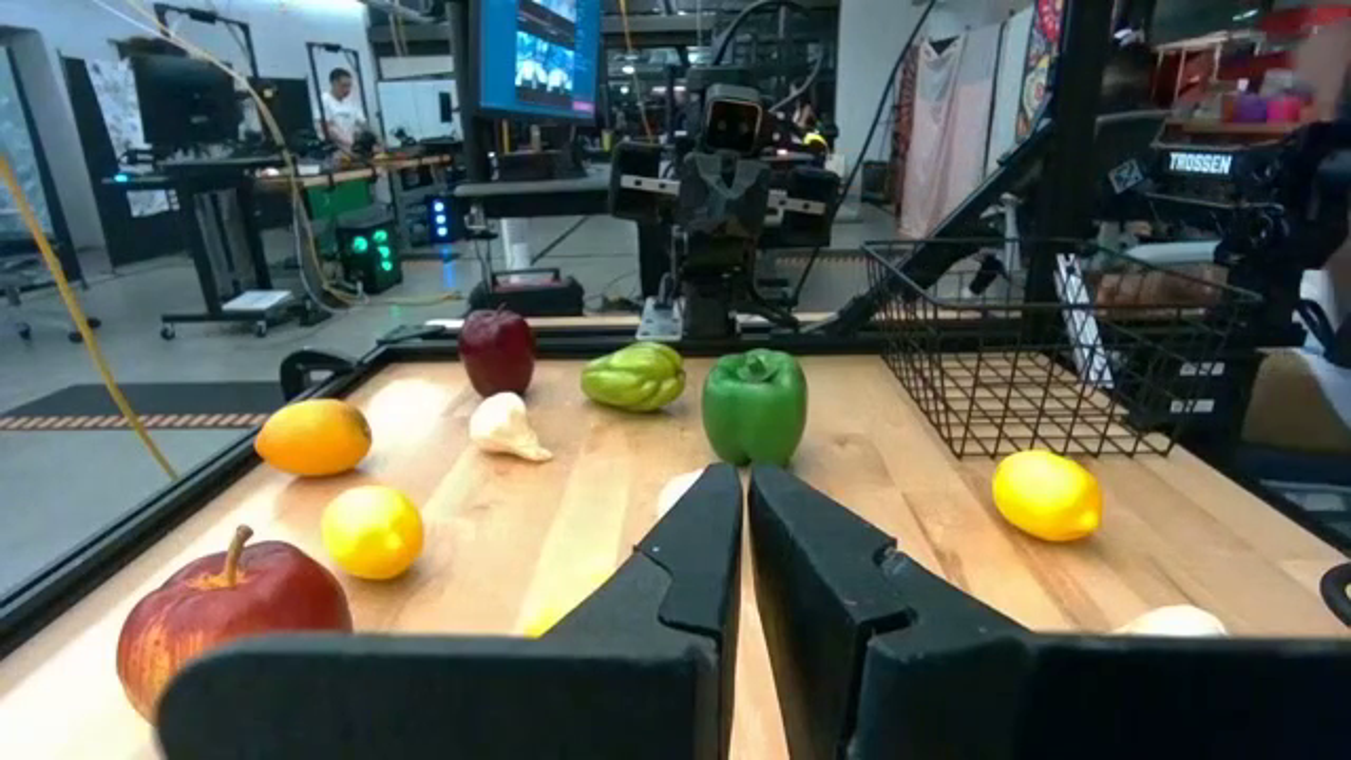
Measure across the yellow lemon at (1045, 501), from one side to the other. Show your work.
Real span ≈ 5.0 cm
Edges: (1035, 534), (1061, 456)
Span in the image = √((1061 − 1035)² + (534 − 456)²) = 82 px
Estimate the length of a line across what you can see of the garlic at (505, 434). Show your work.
Real span ≈ 4.3 cm
Edges: (481, 448), (529, 422)
Span in the image = √((529 − 481)² + (448 − 422)²) = 55 px
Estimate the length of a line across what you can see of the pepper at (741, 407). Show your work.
Real span ≈ 7.2 cm
Edges: (703, 407), (805, 407)
Span in the image = 805 − 703 = 102 px
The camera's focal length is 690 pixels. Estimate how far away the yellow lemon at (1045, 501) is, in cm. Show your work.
Depth = focal length × real span ÷ span in the image = 690 × 5.0 ÷ 82 = 42.1 cm
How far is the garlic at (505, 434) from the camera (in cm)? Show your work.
Depth = focal length × real span ÷ span in the image = 690 × 4.3 ÷ 55 = 53.9 cm
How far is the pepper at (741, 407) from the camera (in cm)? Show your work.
Depth = focal length × real span ÷ span in the image = 690 × 7.2 ÷ 102 = 48.7 cm
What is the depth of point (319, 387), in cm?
66.7
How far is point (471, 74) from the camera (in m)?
1.220
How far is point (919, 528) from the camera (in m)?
0.432
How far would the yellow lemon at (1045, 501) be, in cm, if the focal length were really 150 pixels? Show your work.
Depth = focal length × real span ÷ span in the image = 150 × 5.0 ÷ 82 = 9.1 cm
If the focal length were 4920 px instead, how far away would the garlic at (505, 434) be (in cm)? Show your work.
Depth = focal length × real span ÷ span in the image = 4920 × 4.3 ÷ 55 = 384.7 cm
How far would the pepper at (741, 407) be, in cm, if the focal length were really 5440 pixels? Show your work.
Depth = focal length × real span ÷ span in the image = 5440 × 7.2 ÷ 102 = 384.0 cm
